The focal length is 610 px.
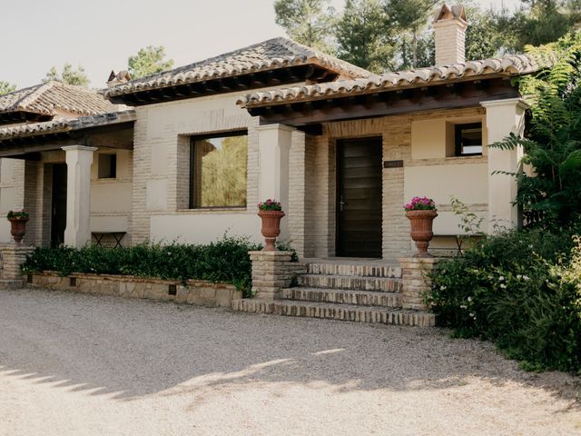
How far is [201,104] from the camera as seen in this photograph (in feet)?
40.2

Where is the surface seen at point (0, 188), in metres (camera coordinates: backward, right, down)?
(-16.20, -7.75, -0.79)

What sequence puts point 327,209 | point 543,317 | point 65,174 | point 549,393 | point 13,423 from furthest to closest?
point 65,174 → point 327,209 → point 543,317 → point 549,393 → point 13,423

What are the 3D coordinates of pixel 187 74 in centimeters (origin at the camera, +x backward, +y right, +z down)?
(-1173, -200, -277)

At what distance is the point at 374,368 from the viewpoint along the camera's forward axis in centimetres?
548

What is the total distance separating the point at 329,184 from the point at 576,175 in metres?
4.76

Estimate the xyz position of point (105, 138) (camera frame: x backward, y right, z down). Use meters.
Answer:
(-13.22, -4.03, -1.73)

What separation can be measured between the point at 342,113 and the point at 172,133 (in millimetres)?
4574

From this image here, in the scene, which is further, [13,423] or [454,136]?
[454,136]

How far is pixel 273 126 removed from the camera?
9.73 metres

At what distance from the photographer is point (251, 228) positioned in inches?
455

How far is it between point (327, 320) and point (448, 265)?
1.74 metres

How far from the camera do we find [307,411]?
4234mm

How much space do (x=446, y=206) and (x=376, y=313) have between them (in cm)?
321

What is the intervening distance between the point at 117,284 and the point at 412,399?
762 cm

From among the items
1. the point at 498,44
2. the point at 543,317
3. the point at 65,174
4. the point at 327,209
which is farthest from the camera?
the point at 498,44

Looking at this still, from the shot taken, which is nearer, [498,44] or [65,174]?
[65,174]

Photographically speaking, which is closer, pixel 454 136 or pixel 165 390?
pixel 165 390

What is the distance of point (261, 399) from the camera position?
4.56 meters

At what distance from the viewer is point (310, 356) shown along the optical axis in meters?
5.97

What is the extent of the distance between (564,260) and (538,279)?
0.61 meters

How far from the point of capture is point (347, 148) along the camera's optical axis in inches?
453

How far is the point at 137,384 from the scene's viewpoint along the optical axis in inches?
194
